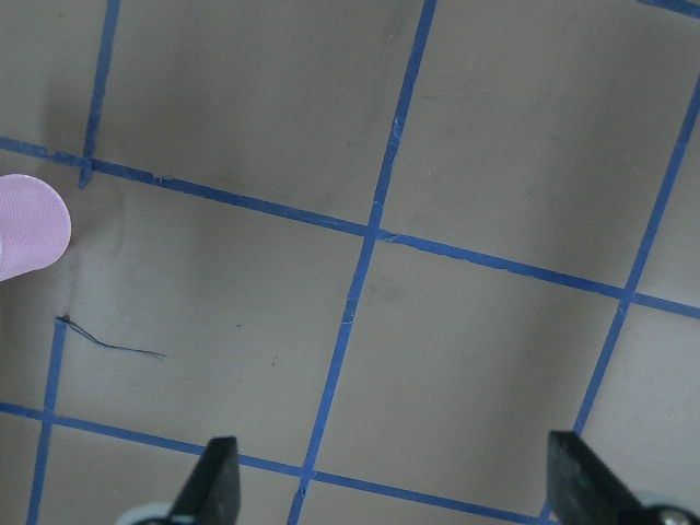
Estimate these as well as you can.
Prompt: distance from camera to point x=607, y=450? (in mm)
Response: 487 millimeters

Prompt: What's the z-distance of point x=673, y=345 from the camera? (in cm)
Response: 46.6 centimeters

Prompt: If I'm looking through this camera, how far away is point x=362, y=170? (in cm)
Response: 43.1 centimeters

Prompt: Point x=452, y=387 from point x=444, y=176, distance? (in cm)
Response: 19.4 centimeters

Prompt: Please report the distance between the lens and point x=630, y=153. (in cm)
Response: 43.2 centimeters

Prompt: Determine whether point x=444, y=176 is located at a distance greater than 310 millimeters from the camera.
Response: yes

